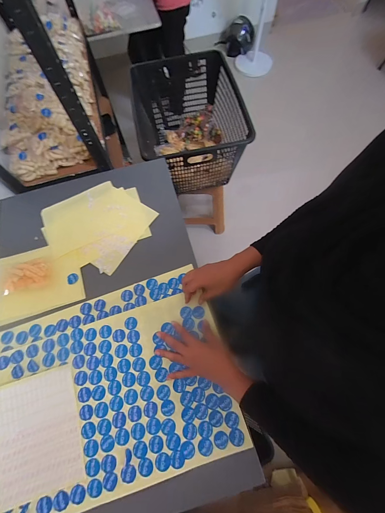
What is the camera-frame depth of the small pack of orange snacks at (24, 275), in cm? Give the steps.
Edge pixels: (3, 285), (51, 273)
Physical span across the line of sight ≈ 11.9 cm
Span in the image = √((51 - 3)² + (285 - 273)²) = 49 px
Focal length ≈ 240 px
Distance from the camera = focal length · physical span / span in the image = 240 · 11.9 / 49 = 58.3 cm
